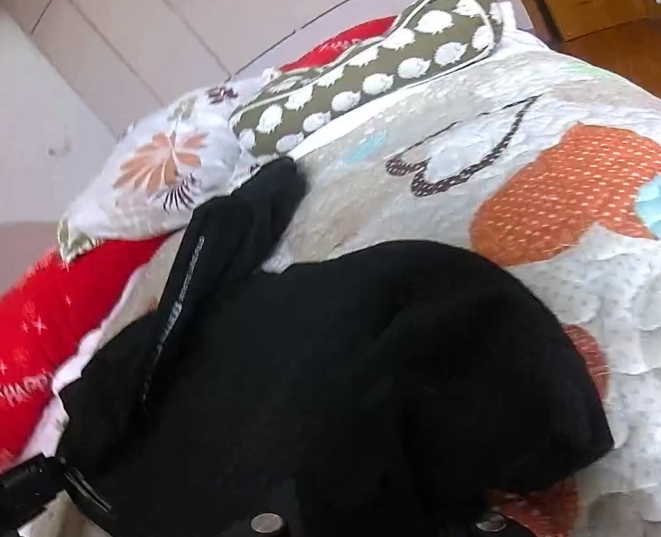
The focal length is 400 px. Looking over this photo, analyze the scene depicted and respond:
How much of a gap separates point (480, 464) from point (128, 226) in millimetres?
690

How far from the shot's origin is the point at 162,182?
625 mm

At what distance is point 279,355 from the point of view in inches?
7.85

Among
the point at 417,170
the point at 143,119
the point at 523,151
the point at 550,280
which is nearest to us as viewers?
the point at 550,280

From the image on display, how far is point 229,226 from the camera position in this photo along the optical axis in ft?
1.004

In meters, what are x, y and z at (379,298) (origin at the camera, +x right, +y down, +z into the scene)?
(0.022, 0.013, 0.176)

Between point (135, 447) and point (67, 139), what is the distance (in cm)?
237.8

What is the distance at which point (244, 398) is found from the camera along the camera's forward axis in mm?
197

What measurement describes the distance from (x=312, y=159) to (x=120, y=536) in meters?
0.438

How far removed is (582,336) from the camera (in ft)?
0.367

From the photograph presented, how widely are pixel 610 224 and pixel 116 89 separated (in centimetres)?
263.5

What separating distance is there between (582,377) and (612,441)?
0.022 meters

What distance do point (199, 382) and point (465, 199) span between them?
0.194 metres

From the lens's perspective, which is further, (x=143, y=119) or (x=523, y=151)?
(x=143, y=119)

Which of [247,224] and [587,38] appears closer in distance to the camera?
[247,224]

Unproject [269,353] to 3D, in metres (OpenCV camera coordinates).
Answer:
(-0.033, 0.044, 0.207)

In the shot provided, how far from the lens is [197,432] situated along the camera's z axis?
0.672 ft

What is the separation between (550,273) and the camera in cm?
13.5

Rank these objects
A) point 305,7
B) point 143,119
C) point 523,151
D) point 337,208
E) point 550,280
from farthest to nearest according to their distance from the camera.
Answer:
point 305,7
point 143,119
point 337,208
point 523,151
point 550,280

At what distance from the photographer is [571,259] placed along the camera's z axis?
0.132 m

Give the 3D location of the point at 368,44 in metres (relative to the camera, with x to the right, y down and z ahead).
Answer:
(0.042, -0.312, 0.483)

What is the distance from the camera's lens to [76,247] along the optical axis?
26.25 inches

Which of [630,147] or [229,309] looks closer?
[630,147]
